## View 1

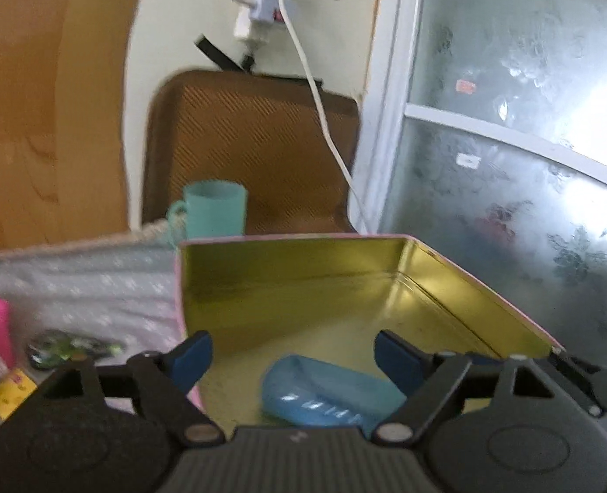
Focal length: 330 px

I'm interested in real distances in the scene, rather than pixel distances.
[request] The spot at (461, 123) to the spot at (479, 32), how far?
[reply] 15.9 centimeters
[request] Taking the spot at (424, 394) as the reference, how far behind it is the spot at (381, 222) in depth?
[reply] 52.1 centimeters
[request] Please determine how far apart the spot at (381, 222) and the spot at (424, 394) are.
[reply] 53.9 centimeters
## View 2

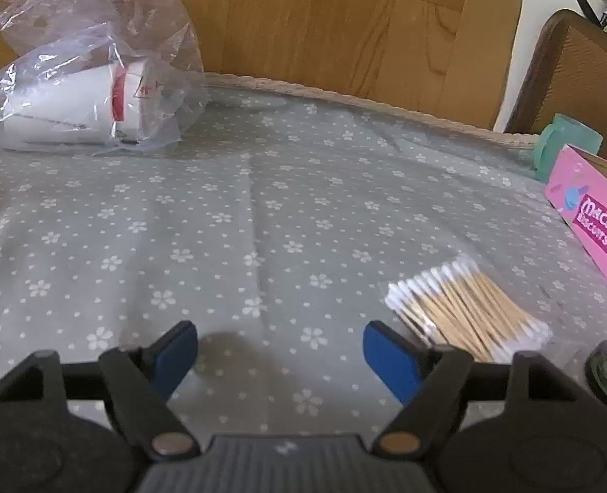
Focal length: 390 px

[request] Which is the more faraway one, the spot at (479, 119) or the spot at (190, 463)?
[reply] The spot at (479, 119)
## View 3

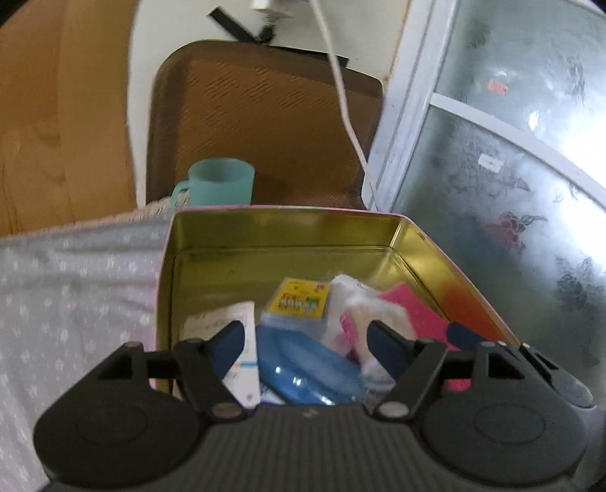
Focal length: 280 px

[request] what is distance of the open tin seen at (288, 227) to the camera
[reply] 32.9 centimeters
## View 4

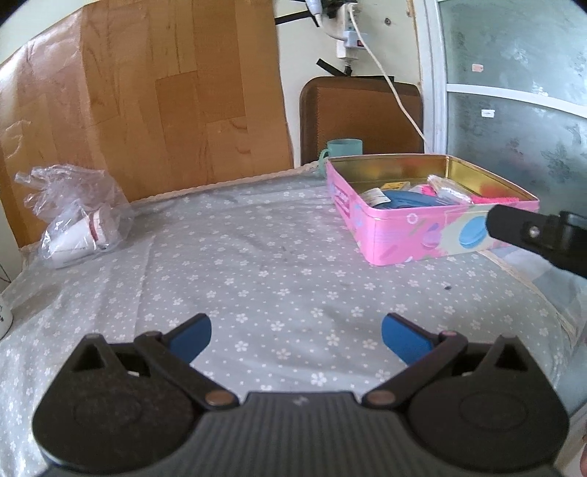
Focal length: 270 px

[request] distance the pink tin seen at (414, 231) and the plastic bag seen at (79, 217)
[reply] 56.2 centimeters
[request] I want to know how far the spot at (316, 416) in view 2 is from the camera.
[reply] 13.7 centimeters
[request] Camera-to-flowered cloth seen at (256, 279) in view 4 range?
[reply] 31.2 centimeters
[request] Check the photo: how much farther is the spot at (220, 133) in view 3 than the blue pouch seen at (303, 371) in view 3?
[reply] 11.4 centimeters
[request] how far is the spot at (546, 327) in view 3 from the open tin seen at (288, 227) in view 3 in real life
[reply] 39.2 centimeters
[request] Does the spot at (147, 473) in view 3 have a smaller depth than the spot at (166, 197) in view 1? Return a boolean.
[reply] True
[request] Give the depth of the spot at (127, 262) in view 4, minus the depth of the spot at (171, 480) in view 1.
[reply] 33.5 centimeters
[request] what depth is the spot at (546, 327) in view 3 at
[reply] 28.7 centimeters
